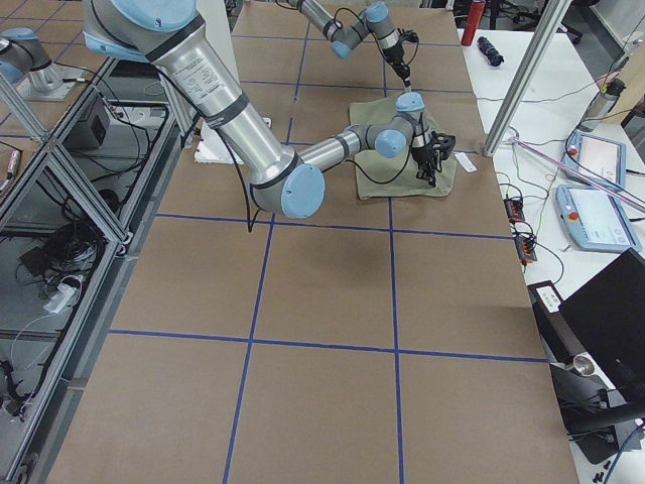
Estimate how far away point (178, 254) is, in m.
1.18
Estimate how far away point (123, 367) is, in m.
0.98
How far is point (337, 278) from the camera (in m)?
1.13
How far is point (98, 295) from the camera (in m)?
1.94
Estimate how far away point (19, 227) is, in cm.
210.9
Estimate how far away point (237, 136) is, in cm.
69.8
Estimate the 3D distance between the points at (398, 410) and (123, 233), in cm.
185.6
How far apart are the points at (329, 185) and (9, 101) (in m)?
1.22
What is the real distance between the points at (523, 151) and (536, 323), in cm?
85.5
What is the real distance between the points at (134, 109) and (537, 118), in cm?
264.8
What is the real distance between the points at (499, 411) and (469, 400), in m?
0.07
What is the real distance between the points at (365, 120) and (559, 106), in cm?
101.3
